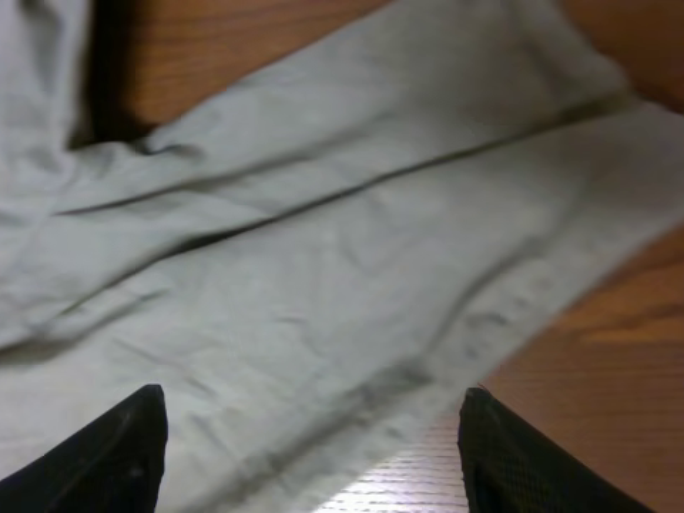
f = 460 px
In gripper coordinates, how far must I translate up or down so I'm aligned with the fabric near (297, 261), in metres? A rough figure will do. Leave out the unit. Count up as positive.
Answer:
-0.05
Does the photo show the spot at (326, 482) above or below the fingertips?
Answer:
below
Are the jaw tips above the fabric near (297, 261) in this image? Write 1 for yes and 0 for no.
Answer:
0
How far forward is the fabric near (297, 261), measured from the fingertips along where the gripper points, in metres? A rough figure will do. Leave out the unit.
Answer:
0.18
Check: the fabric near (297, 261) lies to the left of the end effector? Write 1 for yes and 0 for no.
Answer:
1
